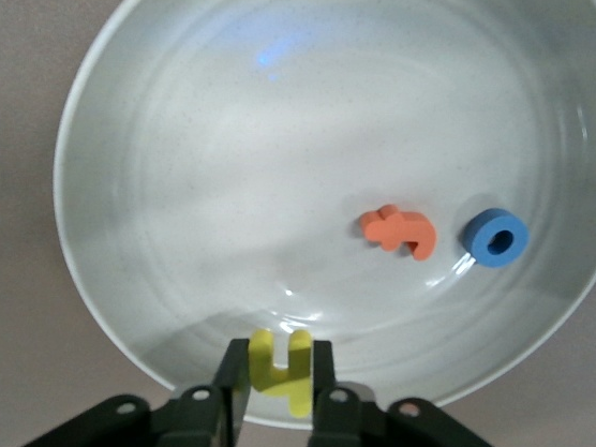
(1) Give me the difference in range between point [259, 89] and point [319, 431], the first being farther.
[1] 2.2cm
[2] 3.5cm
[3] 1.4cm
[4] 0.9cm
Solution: [2] 3.5cm
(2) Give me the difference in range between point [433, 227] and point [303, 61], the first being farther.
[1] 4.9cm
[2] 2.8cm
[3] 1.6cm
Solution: [2] 2.8cm
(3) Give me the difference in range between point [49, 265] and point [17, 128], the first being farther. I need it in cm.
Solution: 2.5cm
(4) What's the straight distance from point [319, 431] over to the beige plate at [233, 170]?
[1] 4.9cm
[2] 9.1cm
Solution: [2] 9.1cm
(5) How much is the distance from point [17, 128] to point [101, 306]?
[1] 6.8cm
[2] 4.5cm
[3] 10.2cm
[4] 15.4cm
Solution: [1] 6.8cm
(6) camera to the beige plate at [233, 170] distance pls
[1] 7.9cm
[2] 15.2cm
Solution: [2] 15.2cm
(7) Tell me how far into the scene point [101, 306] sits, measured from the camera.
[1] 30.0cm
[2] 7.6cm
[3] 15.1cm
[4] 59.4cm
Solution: [3] 15.1cm
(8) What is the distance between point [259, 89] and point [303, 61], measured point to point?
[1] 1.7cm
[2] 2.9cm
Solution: [1] 1.7cm
